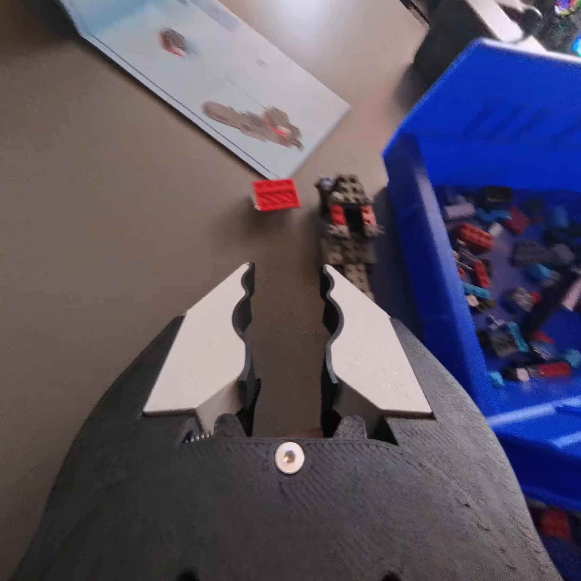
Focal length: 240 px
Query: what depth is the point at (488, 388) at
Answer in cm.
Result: Looks like 13.9 centimeters.
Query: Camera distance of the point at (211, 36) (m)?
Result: It's roughly 0.225 meters from the lens.
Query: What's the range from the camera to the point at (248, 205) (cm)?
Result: The camera is 19.4 centimeters from the point at (248, 205).
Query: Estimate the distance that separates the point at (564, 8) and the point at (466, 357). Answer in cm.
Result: Looks like 284.8 centimeters.
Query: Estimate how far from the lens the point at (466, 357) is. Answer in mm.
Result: It's 142 millimeters away.
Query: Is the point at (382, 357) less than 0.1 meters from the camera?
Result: Yep
